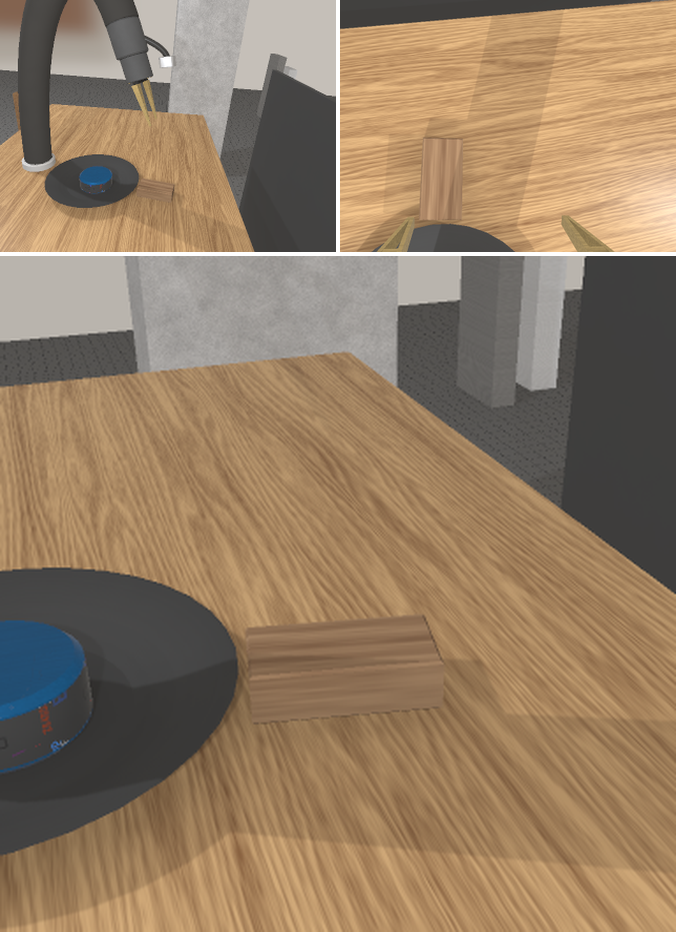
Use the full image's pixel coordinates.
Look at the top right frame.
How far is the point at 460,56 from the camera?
1.165ft

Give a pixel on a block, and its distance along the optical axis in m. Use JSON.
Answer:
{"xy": [441, 179], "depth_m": 0.293}

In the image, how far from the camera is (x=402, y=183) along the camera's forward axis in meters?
0.304

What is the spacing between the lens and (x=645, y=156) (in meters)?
0.409

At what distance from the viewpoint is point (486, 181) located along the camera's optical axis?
1.100ft

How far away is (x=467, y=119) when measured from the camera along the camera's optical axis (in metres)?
0.342

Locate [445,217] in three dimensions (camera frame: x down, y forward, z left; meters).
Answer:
(0.102, 0.287, 0.072)

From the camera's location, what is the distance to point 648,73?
17.27 inches

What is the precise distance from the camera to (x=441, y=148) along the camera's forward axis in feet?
0.980

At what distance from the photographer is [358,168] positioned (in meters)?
0.291

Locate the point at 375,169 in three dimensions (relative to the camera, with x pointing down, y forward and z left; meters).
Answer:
(0.054, 0.297, 0.163)
